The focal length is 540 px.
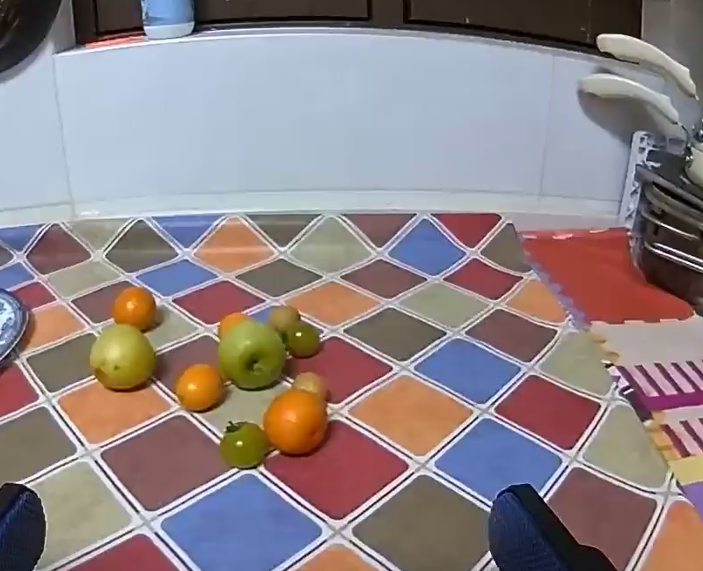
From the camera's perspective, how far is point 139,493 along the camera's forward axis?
0.29m

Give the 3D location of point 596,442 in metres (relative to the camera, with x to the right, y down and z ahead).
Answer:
(0.181, 0.108, 0.353)

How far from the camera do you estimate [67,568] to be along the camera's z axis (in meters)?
0.23

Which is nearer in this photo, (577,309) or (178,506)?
(178,506)

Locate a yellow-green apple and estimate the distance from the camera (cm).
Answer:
[123, 356], 36.1 cm

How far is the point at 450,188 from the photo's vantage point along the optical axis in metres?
0.65

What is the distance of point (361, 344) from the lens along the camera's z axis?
1.486 ft

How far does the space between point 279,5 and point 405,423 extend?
50.1 cm

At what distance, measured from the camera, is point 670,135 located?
627 millimetres

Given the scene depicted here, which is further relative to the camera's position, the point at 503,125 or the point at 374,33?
the point at 503,125

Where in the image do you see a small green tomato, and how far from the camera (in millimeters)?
[244,444], 313 millimeters

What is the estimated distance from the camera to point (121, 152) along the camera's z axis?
578 millimetres

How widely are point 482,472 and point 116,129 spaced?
20.42 inches

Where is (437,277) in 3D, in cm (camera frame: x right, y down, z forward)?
(9.2, -0.9, 57.5)

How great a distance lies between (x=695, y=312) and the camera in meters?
0.53

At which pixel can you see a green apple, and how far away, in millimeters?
(252, 355), 373 millimeters

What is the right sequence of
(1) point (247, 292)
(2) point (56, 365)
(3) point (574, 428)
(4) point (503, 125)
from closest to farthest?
(3) point (574, 428)
(2) point (56, 365)
(1) point (247, 292)
(4) point (503, 125)

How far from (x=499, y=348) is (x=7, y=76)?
60.6 cm

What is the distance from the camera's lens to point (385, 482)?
1.043ft

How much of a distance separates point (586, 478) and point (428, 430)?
117 millimetres
